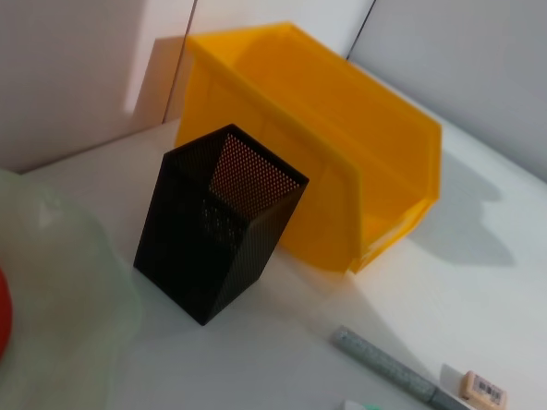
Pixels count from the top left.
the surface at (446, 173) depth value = 0.676 meters
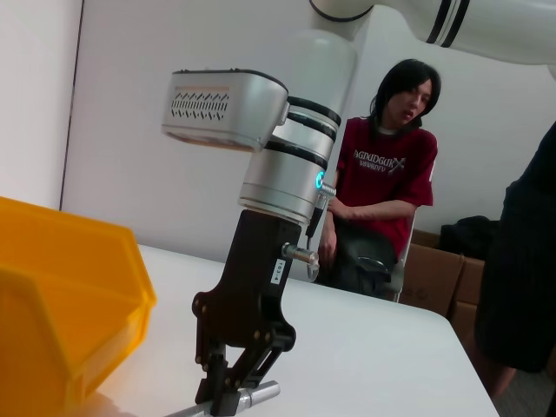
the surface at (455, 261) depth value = 2.644 meters
